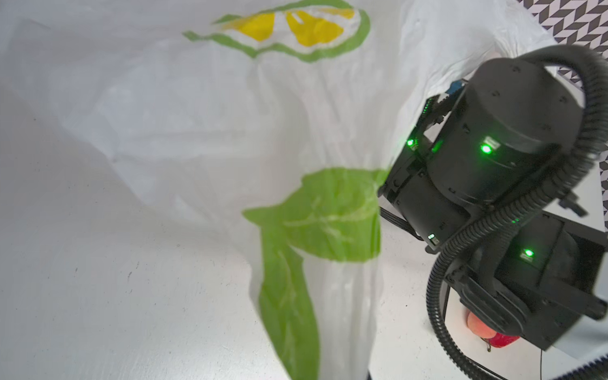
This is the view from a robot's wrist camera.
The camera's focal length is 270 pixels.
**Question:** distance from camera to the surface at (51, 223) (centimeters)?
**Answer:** 25 cm.

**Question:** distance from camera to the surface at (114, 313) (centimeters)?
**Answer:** 25 cm.

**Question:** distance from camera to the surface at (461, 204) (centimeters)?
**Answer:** 15 cm.

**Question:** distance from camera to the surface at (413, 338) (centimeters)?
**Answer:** 34 cm.

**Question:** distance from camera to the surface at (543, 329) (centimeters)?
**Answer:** 13 cm.

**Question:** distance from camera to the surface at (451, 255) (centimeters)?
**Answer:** 15 cm.

